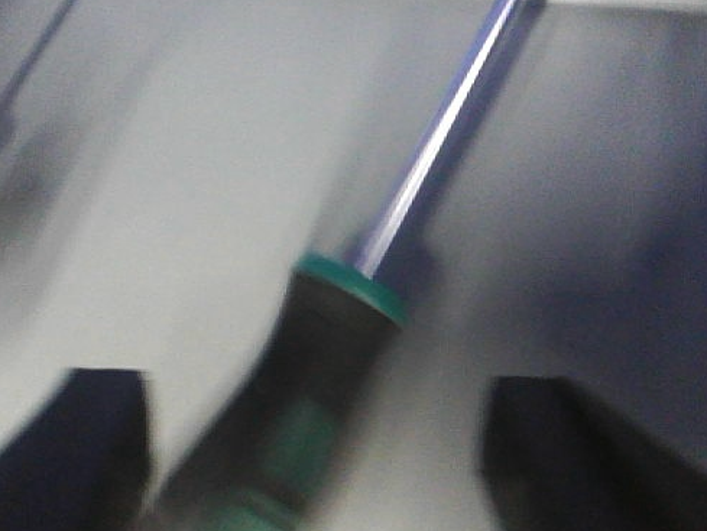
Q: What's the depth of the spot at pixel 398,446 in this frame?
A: 0.164 m or so.
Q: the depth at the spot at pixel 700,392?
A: 0.148 m from the camera.
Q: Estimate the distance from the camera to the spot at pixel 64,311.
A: Looks like 0.202 m.
